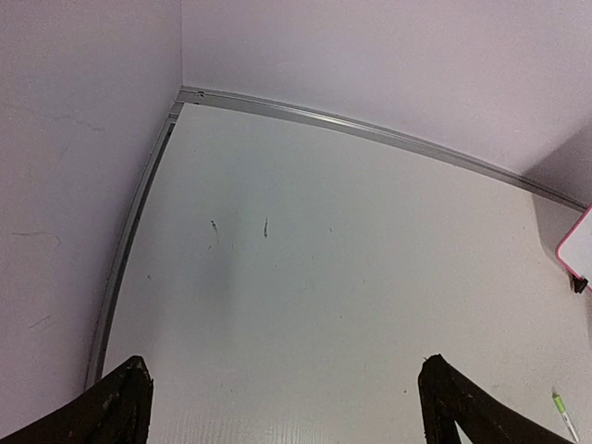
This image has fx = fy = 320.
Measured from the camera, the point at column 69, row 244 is 23.6 cm away.
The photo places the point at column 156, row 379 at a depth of 28.0 cm.
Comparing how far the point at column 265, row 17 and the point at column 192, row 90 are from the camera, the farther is the point at column 192, row 90.
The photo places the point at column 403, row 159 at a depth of 49.0 cm.
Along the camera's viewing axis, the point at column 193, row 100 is 47.0 cm out.
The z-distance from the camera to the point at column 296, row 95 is 49.5 cm.
